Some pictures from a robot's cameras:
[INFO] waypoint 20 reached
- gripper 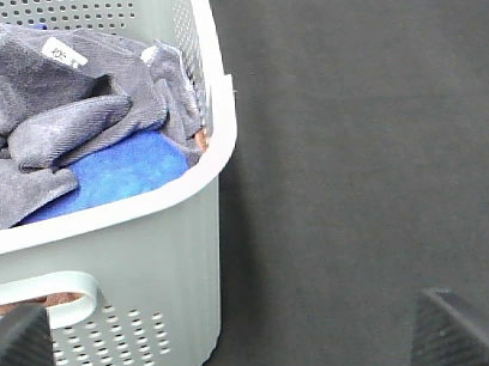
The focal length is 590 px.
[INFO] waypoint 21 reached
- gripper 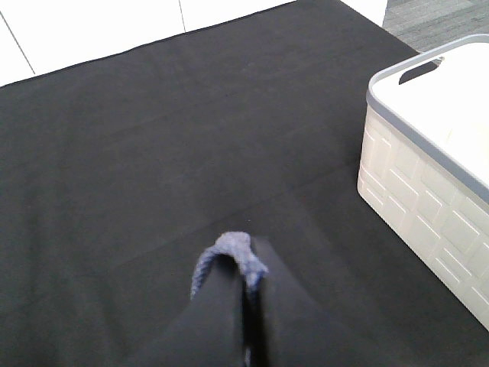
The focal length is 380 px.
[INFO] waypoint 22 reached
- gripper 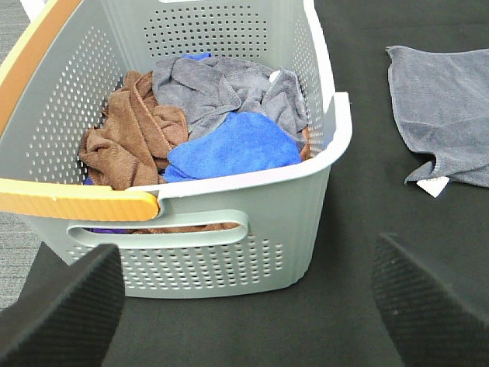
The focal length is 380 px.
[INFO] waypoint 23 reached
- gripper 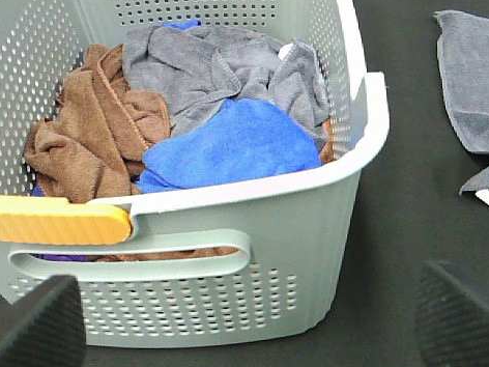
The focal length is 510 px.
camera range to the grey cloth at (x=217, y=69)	48 centimetres.
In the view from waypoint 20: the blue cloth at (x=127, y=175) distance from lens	40 centimetres.
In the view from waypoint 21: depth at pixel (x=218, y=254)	11 centimetres.
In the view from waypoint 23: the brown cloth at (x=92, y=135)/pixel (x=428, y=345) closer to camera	Pixel (x=428, y=345).
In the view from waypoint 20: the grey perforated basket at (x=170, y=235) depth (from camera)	24 centimetres.
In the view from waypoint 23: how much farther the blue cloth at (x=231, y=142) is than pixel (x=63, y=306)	30 centimetres.
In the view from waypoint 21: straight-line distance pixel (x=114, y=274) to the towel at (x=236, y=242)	51 centimetres.
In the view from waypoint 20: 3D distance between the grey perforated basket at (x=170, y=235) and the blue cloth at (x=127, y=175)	16 centimetres.
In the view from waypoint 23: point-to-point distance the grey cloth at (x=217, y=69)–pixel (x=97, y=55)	12 centimetres.
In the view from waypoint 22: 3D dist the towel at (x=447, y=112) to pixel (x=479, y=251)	21 centimetres.
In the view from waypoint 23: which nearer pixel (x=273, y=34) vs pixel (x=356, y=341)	Pixel (x=356, y=341).
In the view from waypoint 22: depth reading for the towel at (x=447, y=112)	51 centimetres.
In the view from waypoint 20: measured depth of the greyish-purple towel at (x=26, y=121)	40 centimetres.
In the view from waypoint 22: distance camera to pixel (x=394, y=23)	66 centimetres.
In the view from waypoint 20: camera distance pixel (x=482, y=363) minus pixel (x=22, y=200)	-29 centimetres.
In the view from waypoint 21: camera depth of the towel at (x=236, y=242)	11 centimetres.
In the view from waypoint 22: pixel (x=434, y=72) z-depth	57 centimetres.
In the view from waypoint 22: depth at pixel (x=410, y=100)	53 centimetres.
